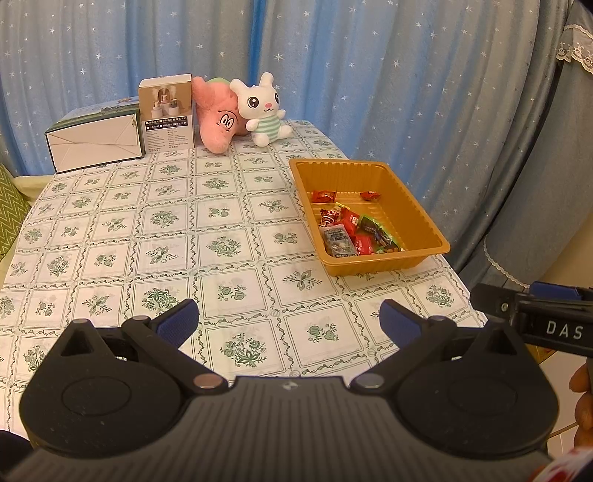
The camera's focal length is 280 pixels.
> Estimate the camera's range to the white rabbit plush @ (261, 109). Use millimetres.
631 millimetres
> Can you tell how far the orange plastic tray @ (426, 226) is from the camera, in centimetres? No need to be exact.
42 centimetres
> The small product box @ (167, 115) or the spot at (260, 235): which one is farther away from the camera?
the small product box @ (167, 115)
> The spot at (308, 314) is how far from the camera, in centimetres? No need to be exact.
35 centimetres
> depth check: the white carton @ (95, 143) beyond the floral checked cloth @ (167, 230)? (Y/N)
Y
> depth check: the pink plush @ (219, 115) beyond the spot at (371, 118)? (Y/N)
N
